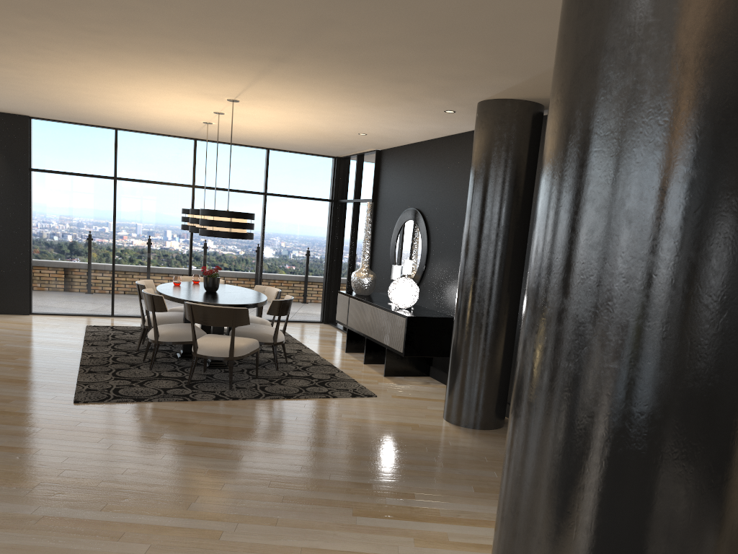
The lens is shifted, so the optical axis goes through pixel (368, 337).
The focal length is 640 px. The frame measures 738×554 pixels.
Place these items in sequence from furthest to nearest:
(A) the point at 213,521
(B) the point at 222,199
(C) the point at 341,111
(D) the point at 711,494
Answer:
1. (B) the point at 222,199
2. (C) the point at 341,111
3. (A) the point at 213,521
4. (D) the point at 711,494

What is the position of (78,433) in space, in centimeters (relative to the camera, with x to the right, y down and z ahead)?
(-209, 68, 457)

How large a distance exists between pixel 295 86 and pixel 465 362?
8.95 feet

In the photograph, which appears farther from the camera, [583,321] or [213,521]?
[213,521]

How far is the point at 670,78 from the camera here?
1.24m

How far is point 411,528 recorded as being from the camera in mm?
3548

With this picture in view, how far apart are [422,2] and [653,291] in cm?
242

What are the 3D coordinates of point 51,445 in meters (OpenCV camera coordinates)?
(-2.14, 0.72, 4.30)

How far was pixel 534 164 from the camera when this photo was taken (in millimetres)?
5239

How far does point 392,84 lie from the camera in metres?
4.94

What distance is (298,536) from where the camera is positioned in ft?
11.0

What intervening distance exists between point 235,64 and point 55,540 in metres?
3.48

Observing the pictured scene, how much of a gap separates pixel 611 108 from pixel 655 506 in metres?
0.85

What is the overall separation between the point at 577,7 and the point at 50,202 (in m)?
9.19

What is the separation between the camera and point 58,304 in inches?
366

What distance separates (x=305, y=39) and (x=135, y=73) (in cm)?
214

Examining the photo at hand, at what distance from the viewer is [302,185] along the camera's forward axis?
1024 cm

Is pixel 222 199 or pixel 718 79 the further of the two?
pixel 222 199

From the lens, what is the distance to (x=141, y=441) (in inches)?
178

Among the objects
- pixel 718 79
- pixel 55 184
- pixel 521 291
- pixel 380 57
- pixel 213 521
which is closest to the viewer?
pixel 718 79

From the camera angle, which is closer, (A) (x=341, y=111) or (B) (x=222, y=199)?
(A) (x=341, y=111)

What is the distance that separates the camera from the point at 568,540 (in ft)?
4.68

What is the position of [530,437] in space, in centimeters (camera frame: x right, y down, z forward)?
(38, 23, 149)
